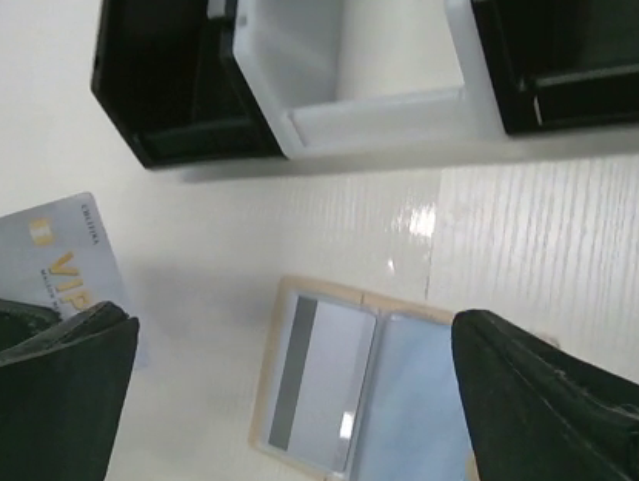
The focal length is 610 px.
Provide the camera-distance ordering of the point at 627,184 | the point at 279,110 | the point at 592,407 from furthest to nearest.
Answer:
1. the point at 279,110
2. the point at 627,184
3. the point at 592,407

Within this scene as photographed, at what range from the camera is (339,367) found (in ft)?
1.052

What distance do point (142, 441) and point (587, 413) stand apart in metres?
0.381

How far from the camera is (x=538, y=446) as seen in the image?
9.9cm

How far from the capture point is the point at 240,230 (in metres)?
0.383

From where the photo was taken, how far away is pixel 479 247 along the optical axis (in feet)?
0.958

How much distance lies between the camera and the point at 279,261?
0.361 meters

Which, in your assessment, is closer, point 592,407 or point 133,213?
point 592,407

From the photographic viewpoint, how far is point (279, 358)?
0.347 metres

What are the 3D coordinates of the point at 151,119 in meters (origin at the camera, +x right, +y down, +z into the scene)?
(-0.109, -0.079, 0.391)

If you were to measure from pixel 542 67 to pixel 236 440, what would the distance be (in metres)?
0.264

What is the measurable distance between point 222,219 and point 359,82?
125 mm

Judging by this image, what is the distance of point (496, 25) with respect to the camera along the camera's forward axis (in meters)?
0.231

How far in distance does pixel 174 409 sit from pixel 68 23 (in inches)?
14.42

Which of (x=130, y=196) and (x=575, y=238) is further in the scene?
(x=130, y=196)

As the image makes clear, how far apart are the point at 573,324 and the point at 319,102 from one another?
173mm

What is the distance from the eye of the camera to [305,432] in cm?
32.8

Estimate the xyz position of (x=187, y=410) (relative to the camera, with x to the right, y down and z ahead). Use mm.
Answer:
(-86, 111, 389)

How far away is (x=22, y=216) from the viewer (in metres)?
0.258

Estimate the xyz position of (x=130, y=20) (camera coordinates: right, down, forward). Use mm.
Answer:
(-120, -138, 377)

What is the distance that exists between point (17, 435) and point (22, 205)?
1.691 ft

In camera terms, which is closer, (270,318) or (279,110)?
(279,110)

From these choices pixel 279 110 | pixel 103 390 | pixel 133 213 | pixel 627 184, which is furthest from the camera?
pixel 133 213
